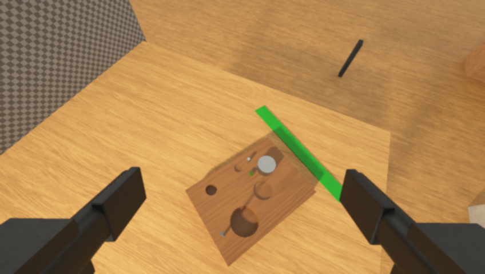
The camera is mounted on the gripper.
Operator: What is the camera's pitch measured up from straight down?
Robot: Approximately 30°.
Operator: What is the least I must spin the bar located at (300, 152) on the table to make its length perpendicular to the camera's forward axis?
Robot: Approximately 54°.
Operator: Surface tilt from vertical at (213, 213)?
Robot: Approximately 90°.
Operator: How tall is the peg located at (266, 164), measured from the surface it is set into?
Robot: Approximately 2.2 cm.
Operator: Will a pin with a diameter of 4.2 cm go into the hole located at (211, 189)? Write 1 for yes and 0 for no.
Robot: 0
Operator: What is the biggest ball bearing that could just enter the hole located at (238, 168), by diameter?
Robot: Approximately 1.6 cm.
